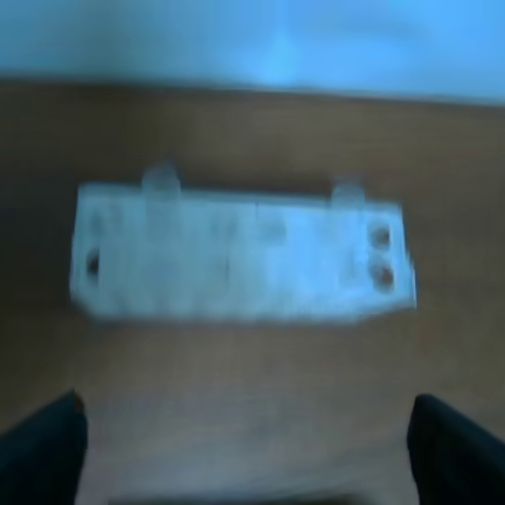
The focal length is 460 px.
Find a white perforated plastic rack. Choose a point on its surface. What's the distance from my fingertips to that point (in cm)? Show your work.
Where the fingertips would meet: pixel (246, 421), depth ~ 9.7 cm
White perforated plastic rack: pixel (190, 254), depth ~ 23.6 cm
Forward = object depth - fingertip depth = 23.6 - 9.7 = 13.9 cm
Right of the fingertips ~ -2.9 cm
Down from the fingertips ~ -3.5 cm
Distance = sqrt(forward**2 + right**2 + down**2) = sqrt(13.9**2 + (-2.9)**2 + (-3.5)**2) = 14.6 cm
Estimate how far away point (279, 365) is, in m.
0.316
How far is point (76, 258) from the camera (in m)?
0.226
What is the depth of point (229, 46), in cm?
33.5
